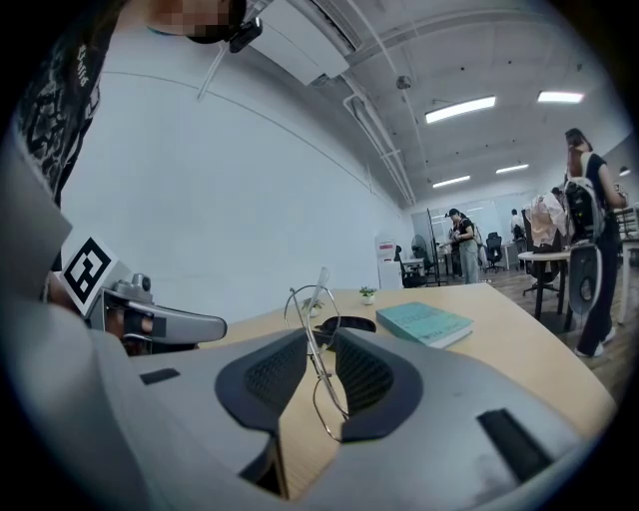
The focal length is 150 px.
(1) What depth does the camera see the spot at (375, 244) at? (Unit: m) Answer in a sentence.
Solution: By my estimate, the spot at (375, 244) is 2.32 m from the camera.
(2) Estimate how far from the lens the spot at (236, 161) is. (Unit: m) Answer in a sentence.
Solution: Looking through the camera, the spot at (236, 161) is about 0.77 m away.
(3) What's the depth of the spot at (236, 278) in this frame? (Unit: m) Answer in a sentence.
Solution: The distance between the lens and the spot at (236, 278) is 0.70 m.
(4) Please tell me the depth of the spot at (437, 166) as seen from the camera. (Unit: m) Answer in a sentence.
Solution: By my estimate, the spot at (437, 166) is 3.75 m from the camera.
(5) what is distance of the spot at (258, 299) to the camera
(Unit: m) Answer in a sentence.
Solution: The camera depth at the spot at (258, 299) is 0.76 m.
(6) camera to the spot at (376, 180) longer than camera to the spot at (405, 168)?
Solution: No.
